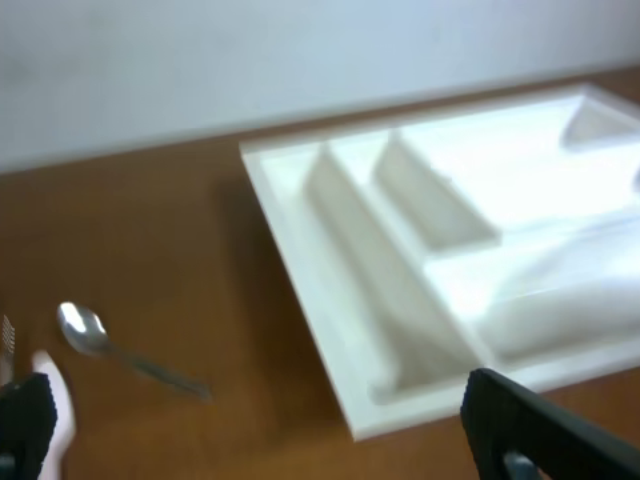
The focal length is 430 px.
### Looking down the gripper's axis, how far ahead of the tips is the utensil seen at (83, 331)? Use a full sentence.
In the gripper's forward direction, the gap from the tips to the utensil seen at (83, 331) measures 20.7 cm.

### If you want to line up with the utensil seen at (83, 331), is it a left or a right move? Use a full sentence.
The utensil seen at (83, 331) lies to the gripper's left.

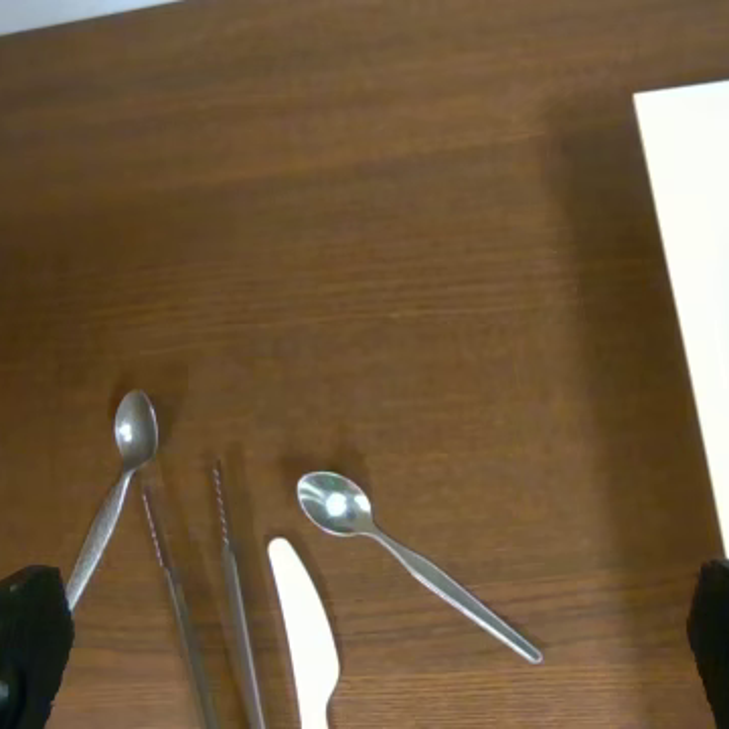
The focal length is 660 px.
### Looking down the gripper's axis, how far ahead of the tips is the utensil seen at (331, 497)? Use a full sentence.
In the gripper's forward direction, the gap from the tips to the utensil seen at (331, 497) measures 19.7 cm.

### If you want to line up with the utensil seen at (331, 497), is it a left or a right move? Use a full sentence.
The utensil seen at (331, 497) lies to the gripper's left.

